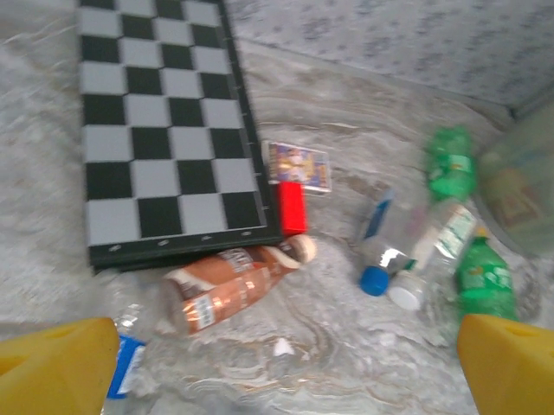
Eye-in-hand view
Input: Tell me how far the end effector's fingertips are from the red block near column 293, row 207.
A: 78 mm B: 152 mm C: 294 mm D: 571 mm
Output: C
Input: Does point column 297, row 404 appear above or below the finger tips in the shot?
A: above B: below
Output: B
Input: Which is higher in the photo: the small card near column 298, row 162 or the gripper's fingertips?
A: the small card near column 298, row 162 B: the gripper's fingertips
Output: A
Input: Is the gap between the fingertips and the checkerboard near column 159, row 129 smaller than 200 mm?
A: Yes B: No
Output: B
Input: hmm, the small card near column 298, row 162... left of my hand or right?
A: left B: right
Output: B
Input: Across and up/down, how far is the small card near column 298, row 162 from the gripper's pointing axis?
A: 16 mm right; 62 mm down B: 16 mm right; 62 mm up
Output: A
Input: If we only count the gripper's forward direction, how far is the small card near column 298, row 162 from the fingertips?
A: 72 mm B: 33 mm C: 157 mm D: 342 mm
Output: D
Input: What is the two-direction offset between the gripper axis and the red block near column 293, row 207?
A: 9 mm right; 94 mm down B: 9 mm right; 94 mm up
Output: A
